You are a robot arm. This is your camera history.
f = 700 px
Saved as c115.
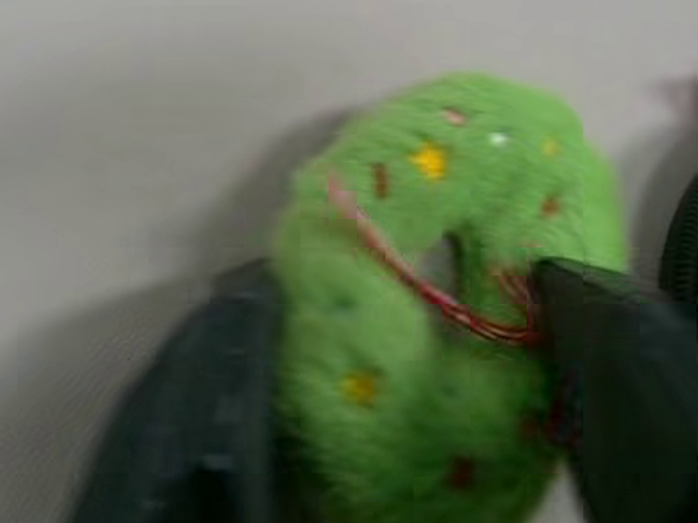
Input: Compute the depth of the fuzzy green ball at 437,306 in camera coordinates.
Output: 0.100 m.
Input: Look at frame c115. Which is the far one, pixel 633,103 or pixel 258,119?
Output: Pixel 633,103.
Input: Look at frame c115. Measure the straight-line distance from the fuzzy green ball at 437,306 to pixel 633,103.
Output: 0.090 m.
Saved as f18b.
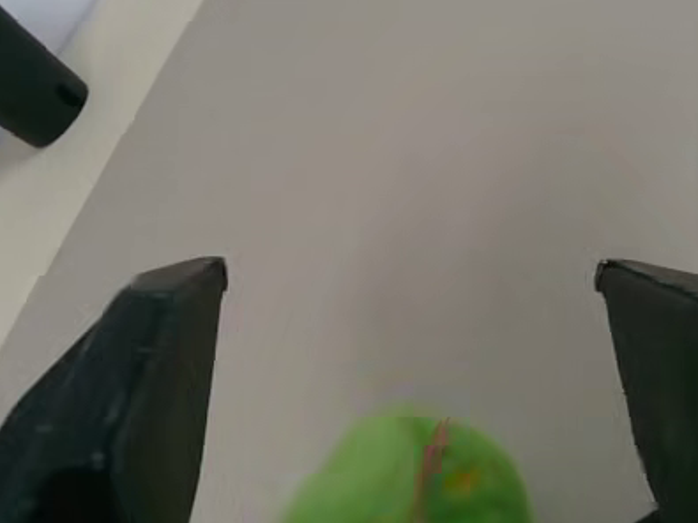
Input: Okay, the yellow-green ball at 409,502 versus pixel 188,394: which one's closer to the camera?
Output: Pixel 188,394.
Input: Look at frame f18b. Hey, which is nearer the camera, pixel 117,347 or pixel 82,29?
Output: Pixel 117,347.
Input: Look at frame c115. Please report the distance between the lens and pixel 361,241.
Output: 0.100 m.
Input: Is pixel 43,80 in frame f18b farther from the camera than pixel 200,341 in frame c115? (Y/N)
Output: Y.
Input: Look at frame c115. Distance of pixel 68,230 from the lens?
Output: 0.108 m.
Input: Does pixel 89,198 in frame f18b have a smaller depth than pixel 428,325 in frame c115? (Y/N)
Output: N.
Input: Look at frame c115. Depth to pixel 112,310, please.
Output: 0.102 m.
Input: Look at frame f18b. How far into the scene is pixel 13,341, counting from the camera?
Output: 0.416 m.
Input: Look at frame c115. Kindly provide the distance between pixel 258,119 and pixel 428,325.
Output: 0.052 m.
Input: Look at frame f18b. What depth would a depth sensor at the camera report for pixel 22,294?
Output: 0.444 m.
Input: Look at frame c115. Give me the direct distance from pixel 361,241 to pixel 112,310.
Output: 0.037 m.
